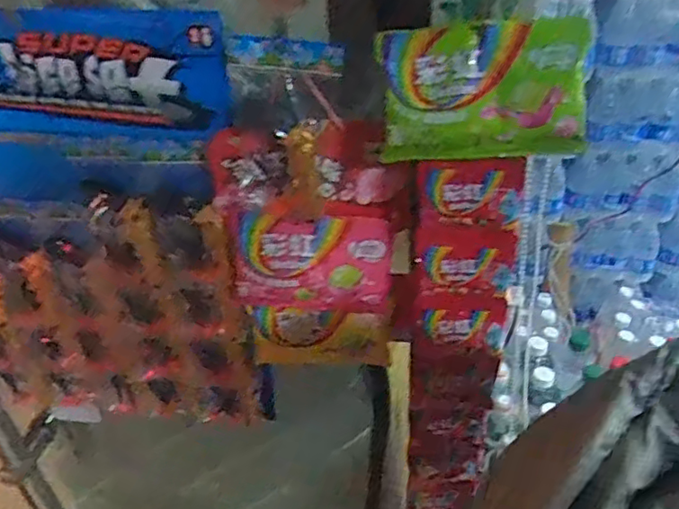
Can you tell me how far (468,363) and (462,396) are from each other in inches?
2.44

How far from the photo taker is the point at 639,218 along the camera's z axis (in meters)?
1.390

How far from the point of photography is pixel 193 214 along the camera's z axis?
0.602 meters

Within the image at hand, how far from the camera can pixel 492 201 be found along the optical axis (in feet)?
1.727

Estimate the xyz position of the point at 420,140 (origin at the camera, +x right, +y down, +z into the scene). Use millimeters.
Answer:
(66, -93, 493)

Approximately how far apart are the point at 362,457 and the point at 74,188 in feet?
2.613

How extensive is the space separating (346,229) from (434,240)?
0.300 ft

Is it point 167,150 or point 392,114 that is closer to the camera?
point 392,114

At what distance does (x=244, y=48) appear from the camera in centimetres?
50.4

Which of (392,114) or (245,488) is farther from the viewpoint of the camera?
(245,488)

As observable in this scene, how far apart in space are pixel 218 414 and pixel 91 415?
203 mm

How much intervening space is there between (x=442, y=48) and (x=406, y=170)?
11.5 cm

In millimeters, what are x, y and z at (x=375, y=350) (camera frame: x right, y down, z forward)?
(41, 110, 696)

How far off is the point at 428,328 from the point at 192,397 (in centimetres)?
34.6

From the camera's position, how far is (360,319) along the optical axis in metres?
0.665

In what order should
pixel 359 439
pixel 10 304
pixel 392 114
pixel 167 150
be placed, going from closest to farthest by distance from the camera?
pixel 392 114 < pixel 167 150 < pixel 10 304 < pixel 359 439

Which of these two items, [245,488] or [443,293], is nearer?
[443,293]

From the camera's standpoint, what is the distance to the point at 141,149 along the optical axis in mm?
582

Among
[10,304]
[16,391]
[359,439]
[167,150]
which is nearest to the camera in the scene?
[167,150]

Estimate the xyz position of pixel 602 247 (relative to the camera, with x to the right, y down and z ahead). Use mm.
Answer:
(641, -17, 1469)

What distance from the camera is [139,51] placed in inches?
20.80

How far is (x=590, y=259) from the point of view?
149.1 cm

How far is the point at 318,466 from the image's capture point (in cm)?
117.6
